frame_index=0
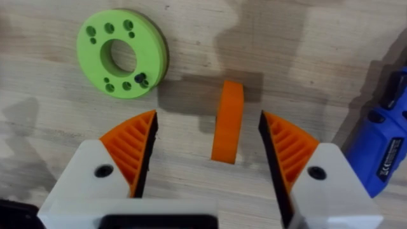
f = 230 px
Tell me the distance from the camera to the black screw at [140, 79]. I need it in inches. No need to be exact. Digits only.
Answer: 9
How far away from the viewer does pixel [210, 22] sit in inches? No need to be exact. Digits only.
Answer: 9
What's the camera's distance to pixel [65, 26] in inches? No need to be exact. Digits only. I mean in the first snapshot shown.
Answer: 9
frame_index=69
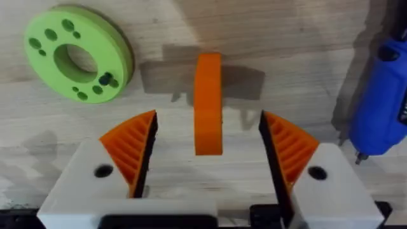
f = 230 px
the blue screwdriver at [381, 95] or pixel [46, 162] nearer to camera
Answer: blue screwdriver at [381, 95]
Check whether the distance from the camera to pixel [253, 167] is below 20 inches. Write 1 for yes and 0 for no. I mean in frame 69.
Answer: 1
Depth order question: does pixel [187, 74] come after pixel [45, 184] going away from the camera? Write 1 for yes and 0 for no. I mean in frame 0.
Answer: 0
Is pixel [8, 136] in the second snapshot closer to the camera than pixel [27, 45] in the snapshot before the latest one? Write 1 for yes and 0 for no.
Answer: 0
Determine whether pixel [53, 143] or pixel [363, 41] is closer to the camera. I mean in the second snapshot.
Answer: pixel [363, 41]
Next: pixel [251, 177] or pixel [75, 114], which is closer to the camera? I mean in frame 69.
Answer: pixel [75, 114]
